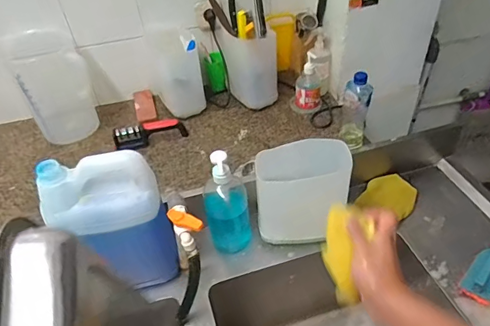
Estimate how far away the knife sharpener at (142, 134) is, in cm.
111.4
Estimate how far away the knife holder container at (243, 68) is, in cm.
120.1
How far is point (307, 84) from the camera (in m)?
1.119
